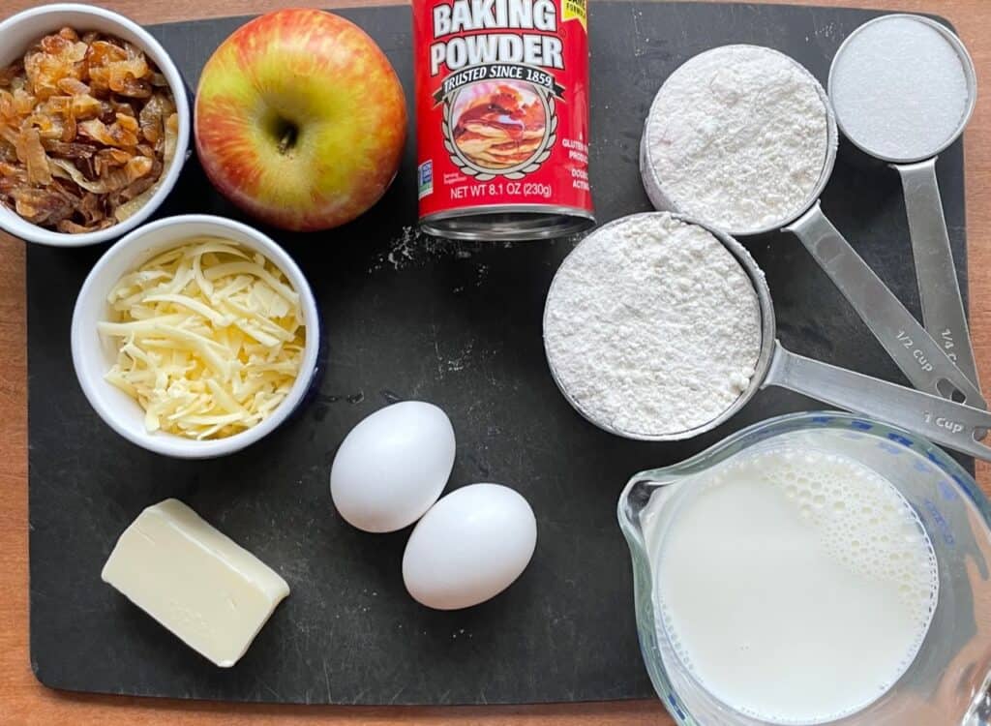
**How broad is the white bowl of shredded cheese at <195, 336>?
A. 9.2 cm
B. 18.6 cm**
A

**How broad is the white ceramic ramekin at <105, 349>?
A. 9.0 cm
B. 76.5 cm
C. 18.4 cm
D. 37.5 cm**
A

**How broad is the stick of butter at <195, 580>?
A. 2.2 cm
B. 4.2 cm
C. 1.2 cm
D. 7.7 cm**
B

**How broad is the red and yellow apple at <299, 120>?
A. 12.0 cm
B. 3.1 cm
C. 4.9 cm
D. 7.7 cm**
D

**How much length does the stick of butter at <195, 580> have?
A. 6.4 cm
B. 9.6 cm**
A

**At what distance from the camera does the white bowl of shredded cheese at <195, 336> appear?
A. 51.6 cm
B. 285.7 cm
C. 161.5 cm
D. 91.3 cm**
A

